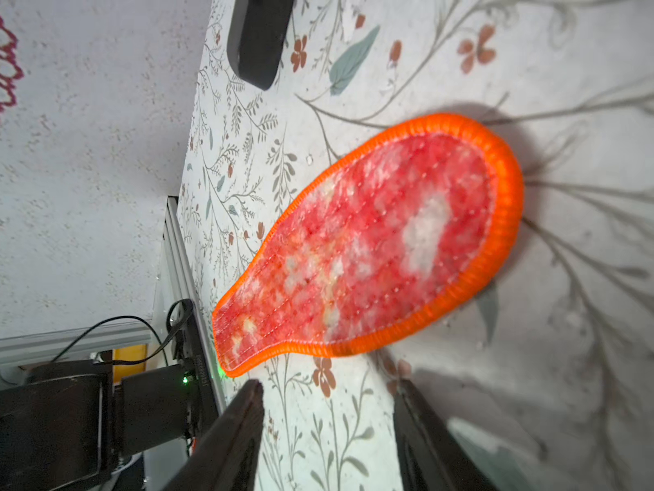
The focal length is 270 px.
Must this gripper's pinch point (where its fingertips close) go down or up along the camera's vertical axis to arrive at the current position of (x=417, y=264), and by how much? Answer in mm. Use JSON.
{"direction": "up", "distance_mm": 43}

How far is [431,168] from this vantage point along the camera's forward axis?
84 mm

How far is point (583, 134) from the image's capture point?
0.205ft

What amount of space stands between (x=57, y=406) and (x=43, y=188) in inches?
13.16

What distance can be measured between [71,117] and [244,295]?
38.1cm

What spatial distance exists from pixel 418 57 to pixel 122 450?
0.318 metres

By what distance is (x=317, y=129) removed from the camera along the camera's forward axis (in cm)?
13.9

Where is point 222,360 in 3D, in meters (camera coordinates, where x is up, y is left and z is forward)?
(-0.083, 0.082, 0.215)

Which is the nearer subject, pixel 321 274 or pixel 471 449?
pixel 471 449

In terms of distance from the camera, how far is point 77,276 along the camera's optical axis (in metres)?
0.476

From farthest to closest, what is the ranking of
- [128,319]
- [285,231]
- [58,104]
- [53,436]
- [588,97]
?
1. [128,319]
2. [58,104]
3. [53,436]
4. [285,231]
5. [588,97]

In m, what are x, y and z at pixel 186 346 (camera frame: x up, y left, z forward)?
(-0.103, 0.155, 0.305)

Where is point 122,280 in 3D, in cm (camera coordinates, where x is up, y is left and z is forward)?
(-6.0, 38.6, 51.9)

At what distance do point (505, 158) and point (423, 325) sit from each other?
0.049 meters

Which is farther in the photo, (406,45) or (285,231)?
(285,231)

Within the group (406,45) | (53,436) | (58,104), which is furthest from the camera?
(58,104)

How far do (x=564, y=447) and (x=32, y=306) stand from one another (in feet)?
2.238

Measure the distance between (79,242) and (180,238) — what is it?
19.6cm

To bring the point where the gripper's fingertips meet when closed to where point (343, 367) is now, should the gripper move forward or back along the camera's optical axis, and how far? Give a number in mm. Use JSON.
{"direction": "forward", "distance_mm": 28}

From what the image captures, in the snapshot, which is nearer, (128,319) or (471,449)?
(471,449)

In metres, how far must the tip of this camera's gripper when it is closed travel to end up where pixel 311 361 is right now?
0.048

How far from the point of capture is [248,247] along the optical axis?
205 mm

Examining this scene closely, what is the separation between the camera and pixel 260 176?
191mm

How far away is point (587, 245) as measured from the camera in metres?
0.062

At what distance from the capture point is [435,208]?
83 millimetres

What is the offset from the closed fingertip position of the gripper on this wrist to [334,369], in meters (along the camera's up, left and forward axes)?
(-0.005, -0.003, 0.032)

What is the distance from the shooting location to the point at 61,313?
497 millimetres
